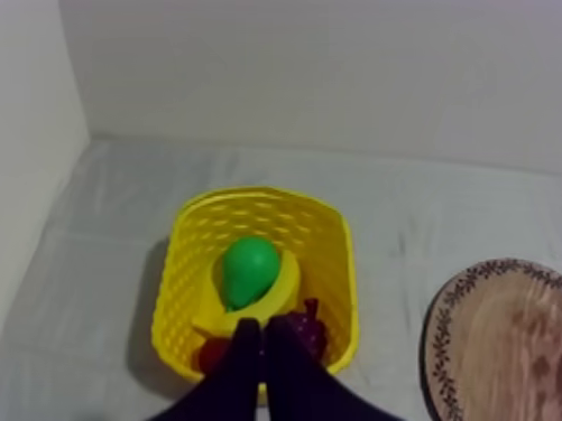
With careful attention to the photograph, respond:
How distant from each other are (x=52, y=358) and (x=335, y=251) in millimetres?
356

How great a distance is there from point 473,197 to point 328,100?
0.905 ft

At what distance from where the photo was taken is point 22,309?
47.8 centimetres

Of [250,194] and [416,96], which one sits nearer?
[250,194]

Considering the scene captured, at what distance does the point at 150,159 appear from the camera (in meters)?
0.67

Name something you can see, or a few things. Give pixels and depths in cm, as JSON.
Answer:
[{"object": "yellow basket", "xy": [184, 259], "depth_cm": 45.4}, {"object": "pear", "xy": [247, 270], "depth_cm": 48.0}]

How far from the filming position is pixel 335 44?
1.866ft

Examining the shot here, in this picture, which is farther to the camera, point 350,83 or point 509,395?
point 350,83

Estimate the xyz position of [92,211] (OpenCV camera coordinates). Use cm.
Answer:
(-27.4, 0.0, 59.2)

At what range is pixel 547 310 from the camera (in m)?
0.50

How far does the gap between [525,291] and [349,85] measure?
0.39 metres

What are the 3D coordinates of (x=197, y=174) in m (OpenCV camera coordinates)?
(-0.126, -0.056, 0.655)

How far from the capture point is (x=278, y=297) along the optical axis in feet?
1.60

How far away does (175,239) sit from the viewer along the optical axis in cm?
43.5

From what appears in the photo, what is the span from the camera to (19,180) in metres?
0.49

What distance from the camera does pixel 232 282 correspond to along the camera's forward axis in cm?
48.6

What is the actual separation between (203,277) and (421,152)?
0.41m
